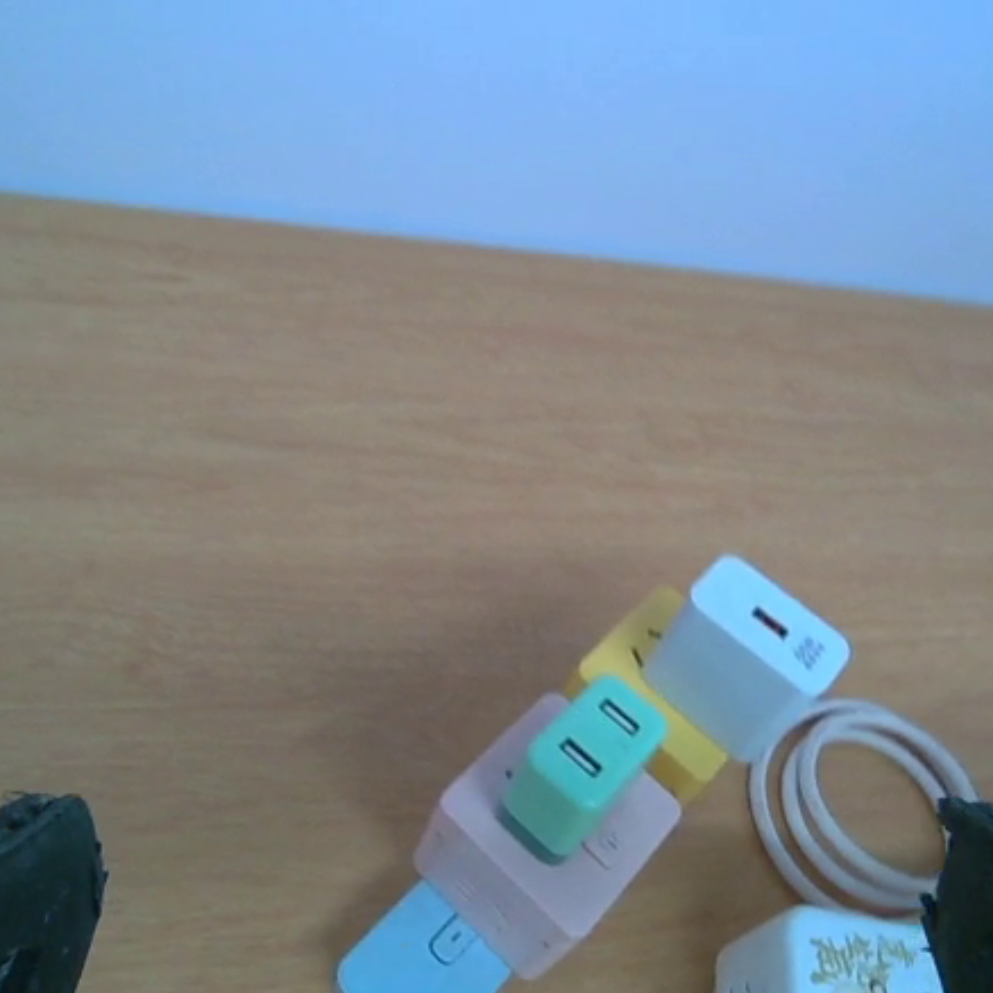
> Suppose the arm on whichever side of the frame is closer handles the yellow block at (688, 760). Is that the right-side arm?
yes
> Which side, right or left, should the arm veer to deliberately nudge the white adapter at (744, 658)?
right
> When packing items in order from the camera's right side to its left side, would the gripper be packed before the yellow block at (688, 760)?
no
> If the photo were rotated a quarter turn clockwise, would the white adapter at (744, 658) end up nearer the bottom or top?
bottom
